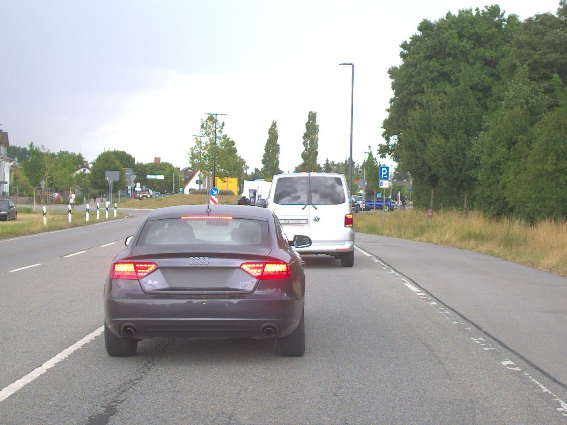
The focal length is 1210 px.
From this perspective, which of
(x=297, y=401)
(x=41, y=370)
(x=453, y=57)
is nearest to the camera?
(x=297, y=401)

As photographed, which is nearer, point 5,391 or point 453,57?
point 5,391

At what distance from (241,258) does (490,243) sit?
96.3 ft

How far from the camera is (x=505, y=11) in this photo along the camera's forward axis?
78.5 meters

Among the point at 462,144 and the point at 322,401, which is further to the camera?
the point at 462,144

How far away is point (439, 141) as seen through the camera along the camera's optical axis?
6493 cm

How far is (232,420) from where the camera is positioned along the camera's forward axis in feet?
27.0

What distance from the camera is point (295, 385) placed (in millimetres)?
9691

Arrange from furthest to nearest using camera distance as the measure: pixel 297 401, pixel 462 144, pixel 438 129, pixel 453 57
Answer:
pixel 453 57
pixel 438 129
pixel 462 144
pixel 297 401

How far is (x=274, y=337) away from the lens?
411 inches

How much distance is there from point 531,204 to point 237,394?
34.7 metres

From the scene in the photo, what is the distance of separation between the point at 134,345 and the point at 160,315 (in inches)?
29.4

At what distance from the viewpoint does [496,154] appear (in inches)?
2001

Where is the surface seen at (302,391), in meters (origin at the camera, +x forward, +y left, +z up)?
(9.42, -0.14, -1.38)

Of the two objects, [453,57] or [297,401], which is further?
[453,57]

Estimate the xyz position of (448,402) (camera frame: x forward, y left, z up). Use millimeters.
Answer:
(9002, -1227, -1399)

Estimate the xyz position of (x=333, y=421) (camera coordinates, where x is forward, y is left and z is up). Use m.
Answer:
(8.15, -0.33, -1.40)

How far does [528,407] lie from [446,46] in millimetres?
71698

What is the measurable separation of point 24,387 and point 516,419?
3.84m

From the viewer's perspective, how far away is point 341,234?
80.2 ft

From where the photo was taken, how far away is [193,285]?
1024cm

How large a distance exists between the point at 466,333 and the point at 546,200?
28.7 metres

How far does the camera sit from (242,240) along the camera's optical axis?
10.6m
